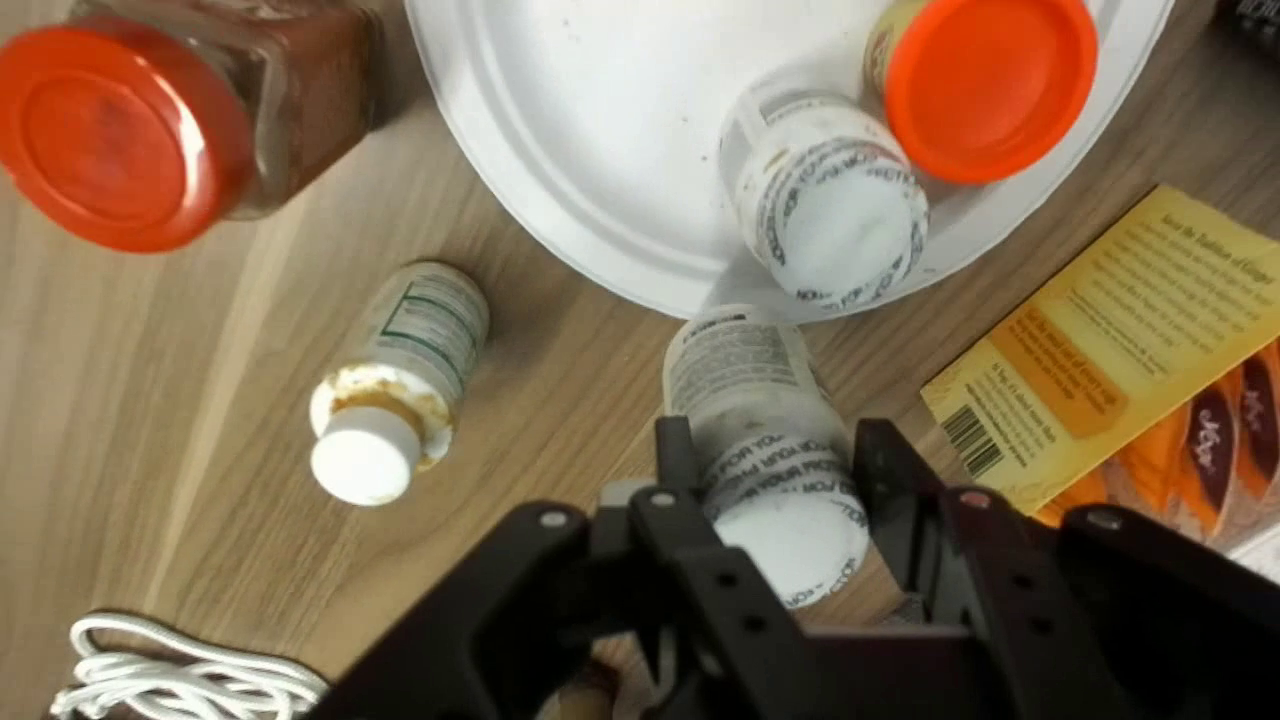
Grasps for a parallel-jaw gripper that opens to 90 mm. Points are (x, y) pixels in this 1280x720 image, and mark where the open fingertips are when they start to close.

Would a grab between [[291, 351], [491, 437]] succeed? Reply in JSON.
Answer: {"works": true}

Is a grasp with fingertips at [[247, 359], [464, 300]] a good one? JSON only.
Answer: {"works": false, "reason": "slips"}

